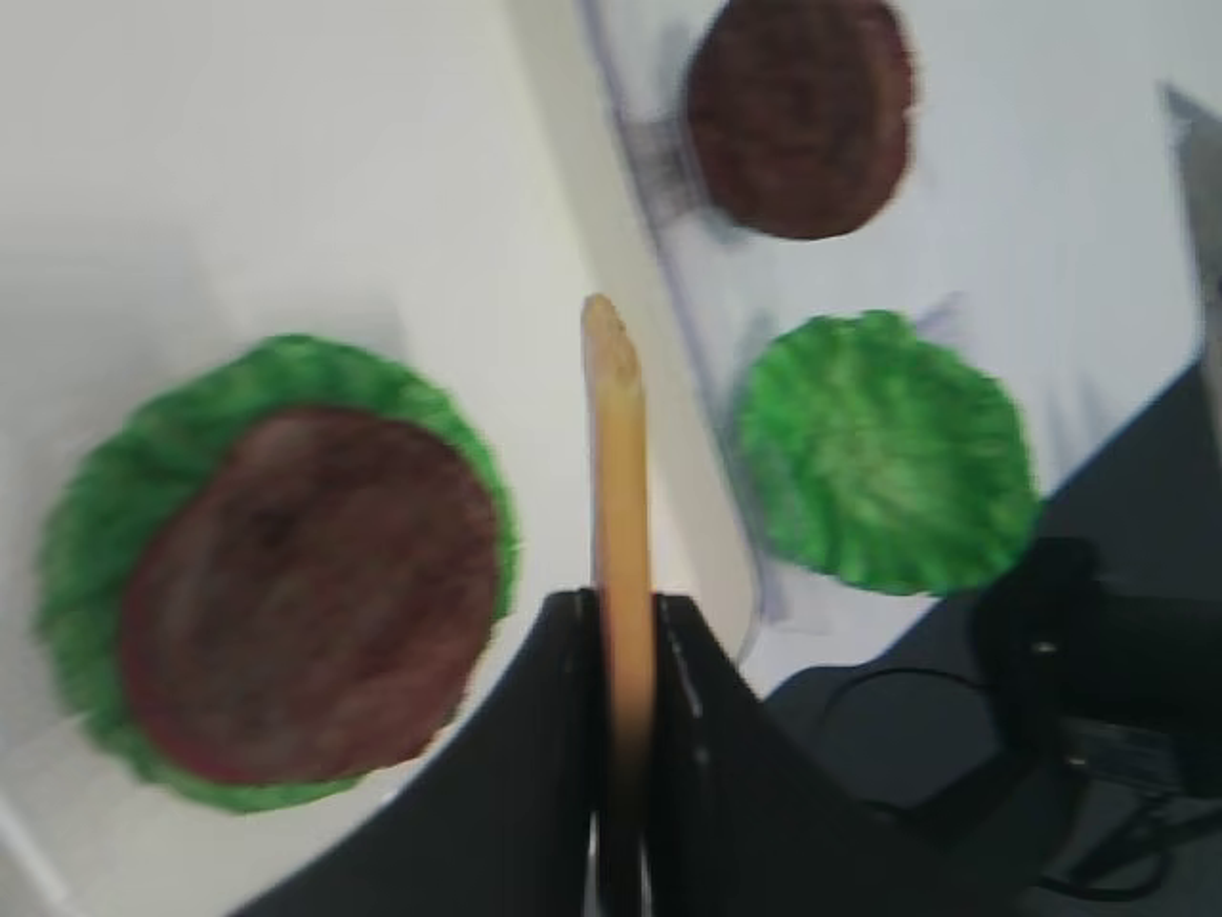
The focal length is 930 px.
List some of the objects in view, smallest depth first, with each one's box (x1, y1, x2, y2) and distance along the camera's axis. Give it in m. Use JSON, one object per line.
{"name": "green lettuce leaf", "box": [36, 334, 519, 812], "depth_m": 0.220}
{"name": "brown burger patty", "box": [120, 407, 500, 785], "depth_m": 0.226}
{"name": "white cutting board", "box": [0, 0, 594, 917], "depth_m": 0.254}
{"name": "brown burger patty", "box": [685, 0, 915, 239], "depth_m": 0.310}
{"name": "green lettuce leaf", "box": [735, 311, 1041, 594], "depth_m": 0.349}
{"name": "white cutting board", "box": [584, 0, 1199, 676], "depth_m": 0.508}

